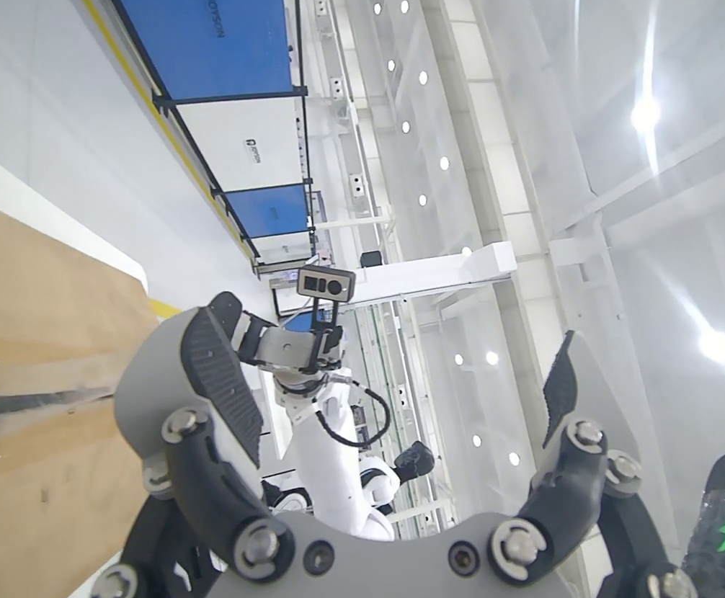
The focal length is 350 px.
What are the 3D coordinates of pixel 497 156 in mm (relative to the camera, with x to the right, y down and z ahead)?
(2018, -2133, 5061)

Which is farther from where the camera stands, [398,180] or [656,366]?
[398,180]

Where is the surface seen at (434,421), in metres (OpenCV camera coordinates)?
(1.403, 2.383, 6.510)

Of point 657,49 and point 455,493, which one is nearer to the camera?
point 657,49

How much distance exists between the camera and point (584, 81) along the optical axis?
4028 millimetres

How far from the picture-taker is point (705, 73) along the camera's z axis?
2.849 meters

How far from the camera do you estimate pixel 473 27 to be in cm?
517.2

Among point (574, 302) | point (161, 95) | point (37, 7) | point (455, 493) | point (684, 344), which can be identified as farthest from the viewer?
point (455, 493)

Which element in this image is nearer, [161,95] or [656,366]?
[161,95]

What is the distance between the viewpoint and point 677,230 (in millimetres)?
3290

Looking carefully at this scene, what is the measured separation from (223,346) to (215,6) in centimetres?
278.3

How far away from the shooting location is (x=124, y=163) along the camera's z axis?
2.144 metres

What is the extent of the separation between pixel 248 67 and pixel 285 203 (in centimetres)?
196.0

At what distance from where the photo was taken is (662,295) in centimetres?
347.9

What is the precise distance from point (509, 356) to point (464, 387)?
1287 mm

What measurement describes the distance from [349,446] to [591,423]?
0.371 m

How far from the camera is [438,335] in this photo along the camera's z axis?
22.326ft

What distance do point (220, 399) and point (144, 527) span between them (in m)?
0.031

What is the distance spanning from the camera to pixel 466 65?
5095mm

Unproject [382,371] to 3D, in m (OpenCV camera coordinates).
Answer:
(0.411, 1.450, 6.832)

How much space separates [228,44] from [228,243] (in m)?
2.351

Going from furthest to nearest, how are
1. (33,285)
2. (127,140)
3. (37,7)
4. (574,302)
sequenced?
(574,302) > (127,140) > (37,7) > (33,285)

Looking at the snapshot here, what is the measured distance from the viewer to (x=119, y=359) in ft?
1.026
